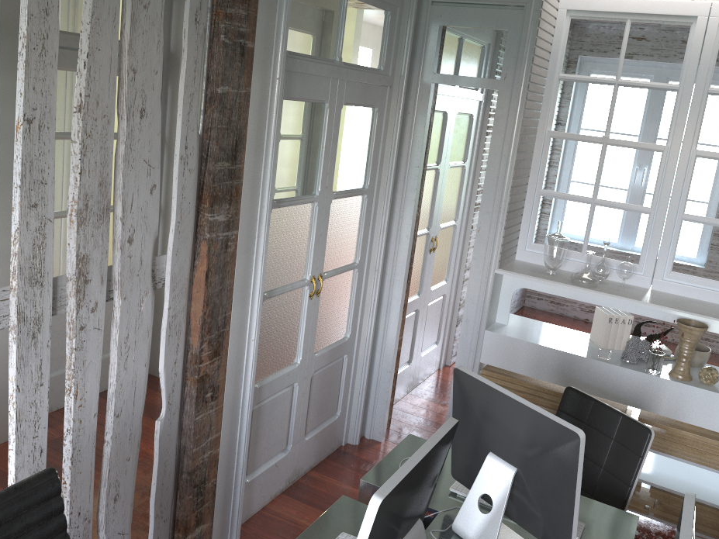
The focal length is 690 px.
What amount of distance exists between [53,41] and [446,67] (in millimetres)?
2315

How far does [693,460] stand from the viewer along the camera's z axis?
3.38 m

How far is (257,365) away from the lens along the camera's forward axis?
3105mm

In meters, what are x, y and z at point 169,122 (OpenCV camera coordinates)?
(-1.20, -0.93, 4.28)

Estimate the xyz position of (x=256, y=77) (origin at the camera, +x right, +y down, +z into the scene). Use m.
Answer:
(-0.38, -0.72, 2.53)

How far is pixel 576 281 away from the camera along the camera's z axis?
3.52 m

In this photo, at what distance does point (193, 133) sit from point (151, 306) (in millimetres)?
620

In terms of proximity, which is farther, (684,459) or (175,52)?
(175,52)

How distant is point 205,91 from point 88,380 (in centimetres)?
105

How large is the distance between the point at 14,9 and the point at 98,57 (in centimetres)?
161

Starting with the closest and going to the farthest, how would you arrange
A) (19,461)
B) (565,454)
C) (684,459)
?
(565,454), (19,461), (684,459)

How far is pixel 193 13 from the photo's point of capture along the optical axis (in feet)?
7.32

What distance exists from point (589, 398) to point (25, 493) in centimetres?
214

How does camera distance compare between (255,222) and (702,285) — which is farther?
(702,285)

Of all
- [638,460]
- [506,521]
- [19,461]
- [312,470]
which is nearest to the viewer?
[19,461]

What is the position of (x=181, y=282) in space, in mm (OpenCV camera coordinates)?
(-645, 47, 2494)

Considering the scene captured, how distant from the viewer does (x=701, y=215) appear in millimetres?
3497

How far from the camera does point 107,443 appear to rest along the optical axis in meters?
2.36

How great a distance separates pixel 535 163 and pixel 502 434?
6.98ft

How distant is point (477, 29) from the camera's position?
355 centimetres

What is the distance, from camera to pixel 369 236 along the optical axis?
379cm

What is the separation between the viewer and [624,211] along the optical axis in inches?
144

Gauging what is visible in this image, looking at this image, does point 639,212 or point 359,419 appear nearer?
point 639,212
